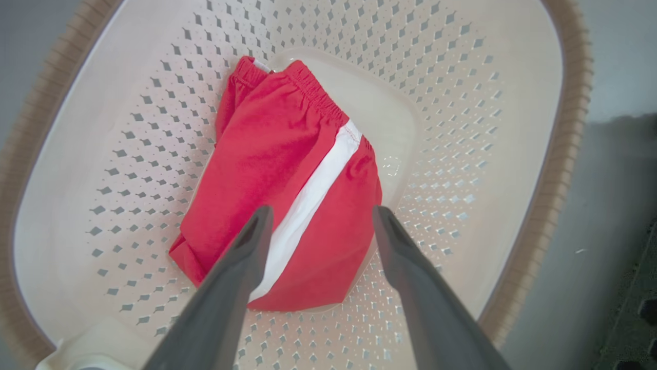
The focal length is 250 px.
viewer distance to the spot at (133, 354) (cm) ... 13.1
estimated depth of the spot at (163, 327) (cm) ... 15.8
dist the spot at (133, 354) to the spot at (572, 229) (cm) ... 41.5
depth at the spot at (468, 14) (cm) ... 15.5
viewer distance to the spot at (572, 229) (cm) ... 27.6
